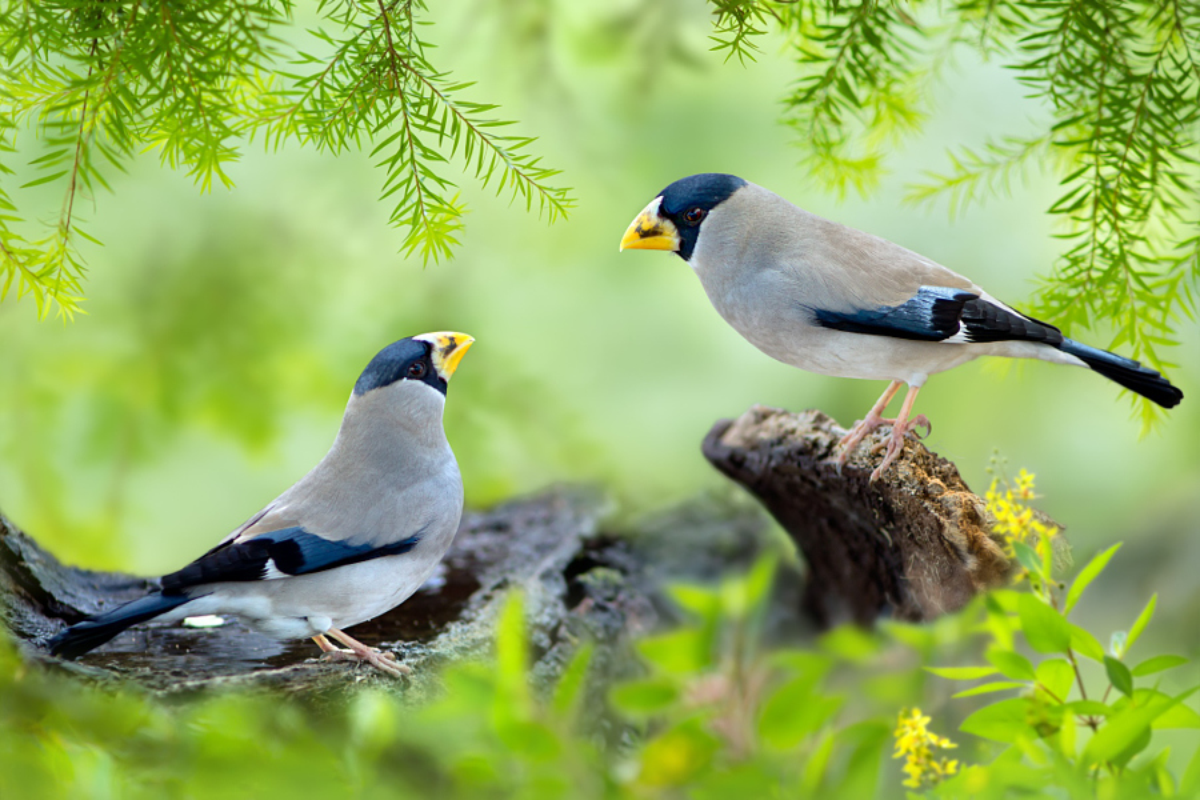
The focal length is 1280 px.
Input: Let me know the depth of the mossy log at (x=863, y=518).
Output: 0.511 m
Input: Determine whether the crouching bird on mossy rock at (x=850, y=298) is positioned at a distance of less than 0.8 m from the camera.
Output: yes
